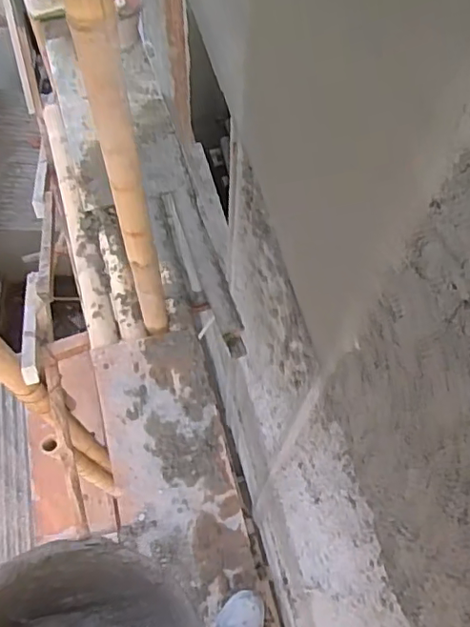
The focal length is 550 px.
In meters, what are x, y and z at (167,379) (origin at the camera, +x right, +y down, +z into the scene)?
(-0.176, 0.173, 1.437)

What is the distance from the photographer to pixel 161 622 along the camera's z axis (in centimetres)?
61.7

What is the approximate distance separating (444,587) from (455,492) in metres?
0.27

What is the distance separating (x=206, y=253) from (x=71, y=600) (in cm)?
109.1

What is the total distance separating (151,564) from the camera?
0.61 metres

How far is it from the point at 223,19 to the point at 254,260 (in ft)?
2.61

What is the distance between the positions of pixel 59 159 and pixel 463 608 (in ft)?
5.26

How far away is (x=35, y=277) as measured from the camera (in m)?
1.78

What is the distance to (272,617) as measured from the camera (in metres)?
1.18

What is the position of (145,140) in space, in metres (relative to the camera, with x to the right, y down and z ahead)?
(-0.279, -0.539, 1.751)

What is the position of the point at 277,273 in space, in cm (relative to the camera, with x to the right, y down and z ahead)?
(14.3, -13.1, 184.9)

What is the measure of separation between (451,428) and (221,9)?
4.694 feet

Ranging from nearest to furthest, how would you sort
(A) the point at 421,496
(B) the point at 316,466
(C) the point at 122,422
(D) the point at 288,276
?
(A) the point at 421,496
(C) the point at 122,422
(D) the point at 288,276
(B) the point at 316,466

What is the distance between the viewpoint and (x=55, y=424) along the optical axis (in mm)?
1668

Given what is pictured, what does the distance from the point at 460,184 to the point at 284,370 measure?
1.39 meters

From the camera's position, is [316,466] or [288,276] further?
[316,466]

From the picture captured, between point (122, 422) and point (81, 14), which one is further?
point (122, 422)

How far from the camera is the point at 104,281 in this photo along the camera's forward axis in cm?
158.9

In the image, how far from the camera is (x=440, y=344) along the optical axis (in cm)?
87.0

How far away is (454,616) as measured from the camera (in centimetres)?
104.5

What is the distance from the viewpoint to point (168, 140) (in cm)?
175.0

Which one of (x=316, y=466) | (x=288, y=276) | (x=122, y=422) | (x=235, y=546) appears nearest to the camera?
(x=235, y=546)
